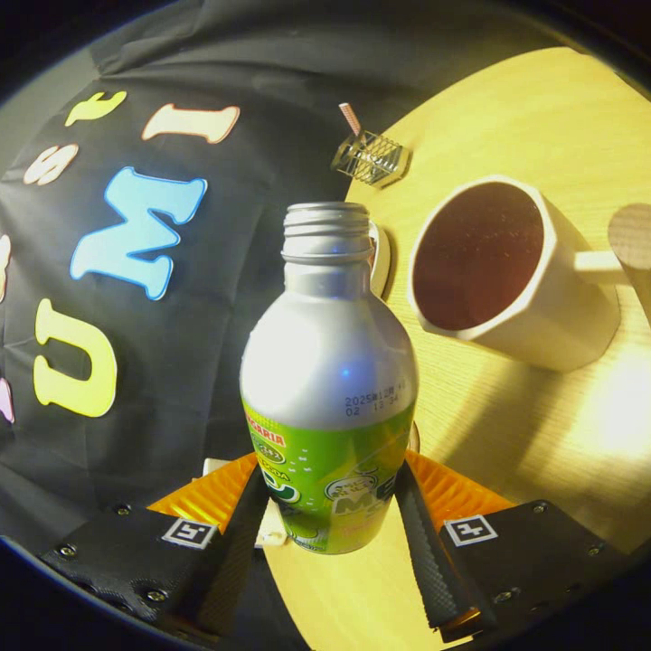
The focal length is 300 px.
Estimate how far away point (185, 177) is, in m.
0.544
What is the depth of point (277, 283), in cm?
65.1
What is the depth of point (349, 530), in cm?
11.2
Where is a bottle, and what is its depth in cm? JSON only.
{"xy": [329, 387], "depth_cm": 8.0}
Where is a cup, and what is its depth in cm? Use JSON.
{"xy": [554, 281], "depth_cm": 6.8}
